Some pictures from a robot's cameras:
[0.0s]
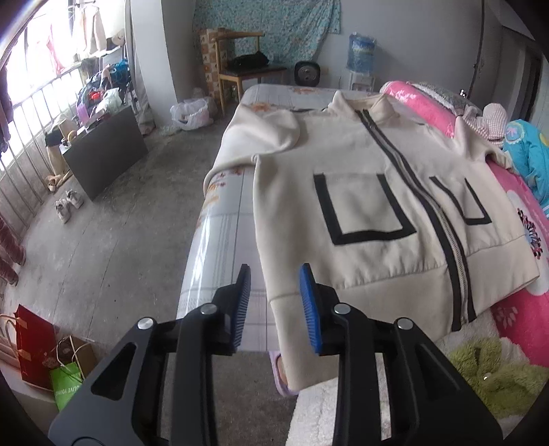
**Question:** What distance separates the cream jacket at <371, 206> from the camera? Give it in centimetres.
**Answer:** 25.9 cm.

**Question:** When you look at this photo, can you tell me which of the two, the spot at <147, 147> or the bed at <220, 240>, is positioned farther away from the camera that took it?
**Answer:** The spot at <147, 147>.

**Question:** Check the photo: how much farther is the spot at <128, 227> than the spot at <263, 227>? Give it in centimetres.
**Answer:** 61.6 cm.

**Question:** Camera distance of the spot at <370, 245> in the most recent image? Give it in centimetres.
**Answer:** 21.9 cm.

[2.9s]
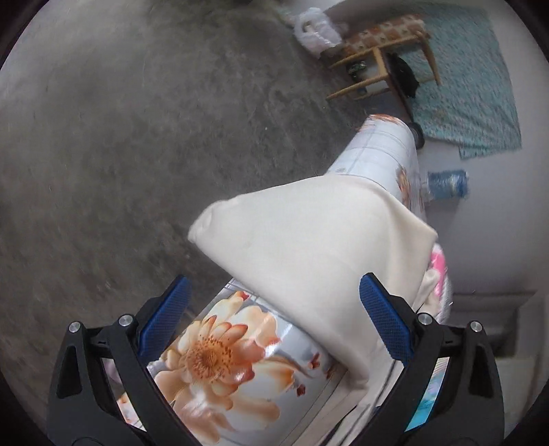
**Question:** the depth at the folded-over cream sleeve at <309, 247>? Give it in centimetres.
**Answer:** 16.9 cm.

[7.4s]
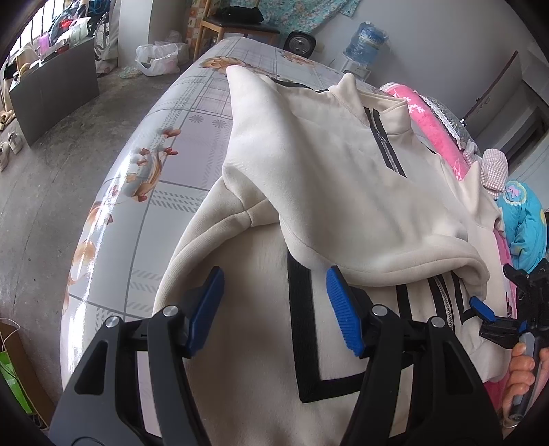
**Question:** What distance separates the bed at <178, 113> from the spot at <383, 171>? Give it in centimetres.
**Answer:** 24.2 cm.

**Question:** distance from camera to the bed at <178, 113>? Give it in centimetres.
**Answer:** 18.0 cm.

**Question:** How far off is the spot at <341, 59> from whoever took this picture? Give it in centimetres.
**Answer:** 139.8 cm.

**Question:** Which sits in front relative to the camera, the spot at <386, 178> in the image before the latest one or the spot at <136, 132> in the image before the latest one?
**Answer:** The spot at <386, 178> in the image before the latest one.

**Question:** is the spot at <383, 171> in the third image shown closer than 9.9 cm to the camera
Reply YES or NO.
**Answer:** NO.

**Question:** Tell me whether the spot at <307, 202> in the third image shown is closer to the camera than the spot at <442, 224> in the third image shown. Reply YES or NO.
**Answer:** YES.

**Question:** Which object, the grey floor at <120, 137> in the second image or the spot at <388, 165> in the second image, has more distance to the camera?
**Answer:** The grey floor at <120, 137> in the second image.

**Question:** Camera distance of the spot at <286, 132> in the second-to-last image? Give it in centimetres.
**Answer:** 82.5 cm.

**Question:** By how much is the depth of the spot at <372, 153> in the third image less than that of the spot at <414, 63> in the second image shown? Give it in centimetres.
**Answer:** 79.4 cm.

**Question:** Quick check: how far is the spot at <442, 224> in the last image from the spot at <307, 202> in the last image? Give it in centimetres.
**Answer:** 20.8 cm.

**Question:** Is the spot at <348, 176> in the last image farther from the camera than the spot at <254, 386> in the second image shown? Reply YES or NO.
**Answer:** YES.

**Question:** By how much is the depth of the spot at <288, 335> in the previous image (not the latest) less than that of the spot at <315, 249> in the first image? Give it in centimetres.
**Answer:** 9.8 cm.

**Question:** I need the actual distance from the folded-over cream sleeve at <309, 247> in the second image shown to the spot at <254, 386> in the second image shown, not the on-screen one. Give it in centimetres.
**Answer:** 11.5 cm.

